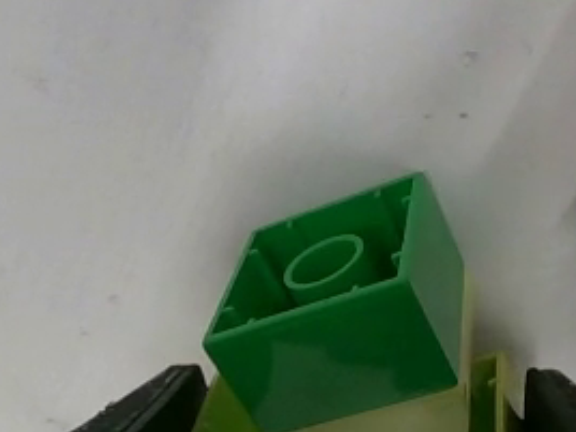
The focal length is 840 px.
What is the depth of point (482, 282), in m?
0.15
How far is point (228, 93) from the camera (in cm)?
13.3
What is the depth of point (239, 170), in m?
0.14
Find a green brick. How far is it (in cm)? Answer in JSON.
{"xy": [338, 314], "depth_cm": 11.3}
